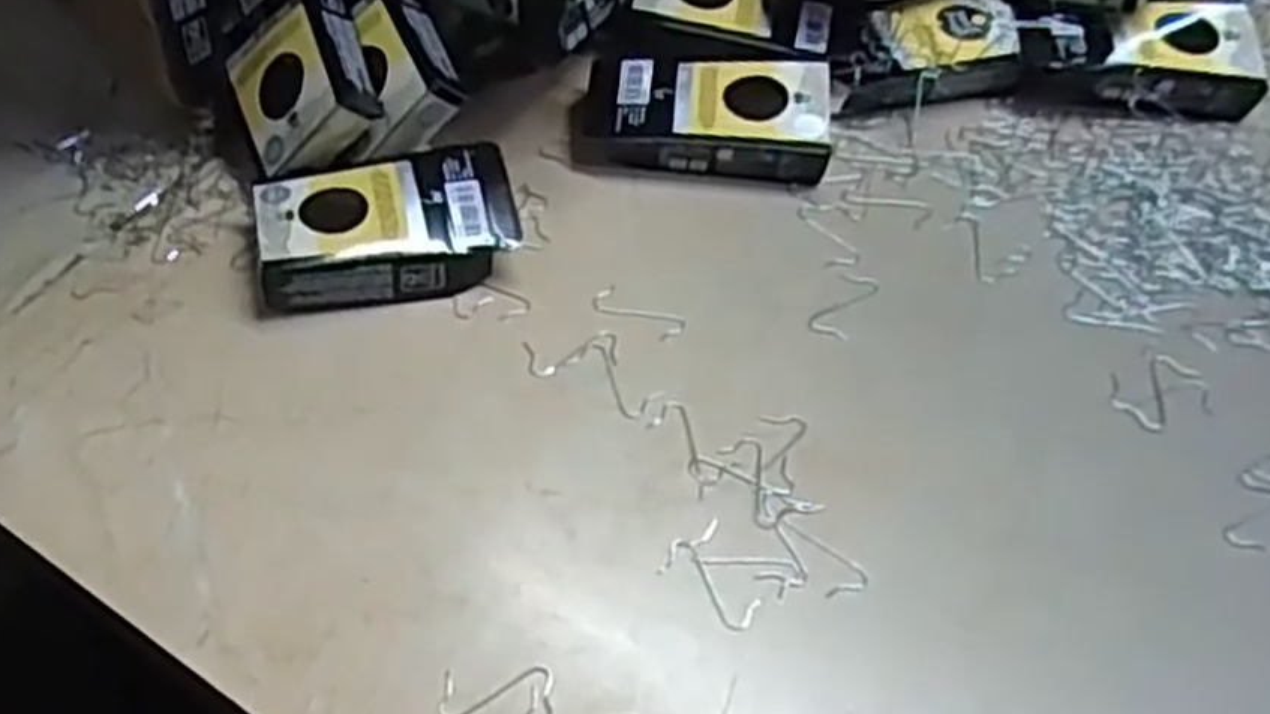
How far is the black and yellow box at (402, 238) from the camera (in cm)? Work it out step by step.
Edges: (256, 260), (516, 208)
Physical size ≈ 10.3 cm
Size in pixels = √((516 - 256)² + (260 - 208)²) = 265 px
Focal length ≈ 1150 px
Distance = focal length × physical size / size in pixels = 1150 × 10.3 / 265 = 44.7 cm
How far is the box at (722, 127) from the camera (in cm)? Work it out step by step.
Edges: (581, 115), (831, 125)
Physical size ≈ 10.4 cm
Size in pixels = √((831 - 581)² + (125 - 115)²) = 250 px
Distance = focal length × physical size / size in pixels = 1150 × 10.4 / 250 = 47.8 cm
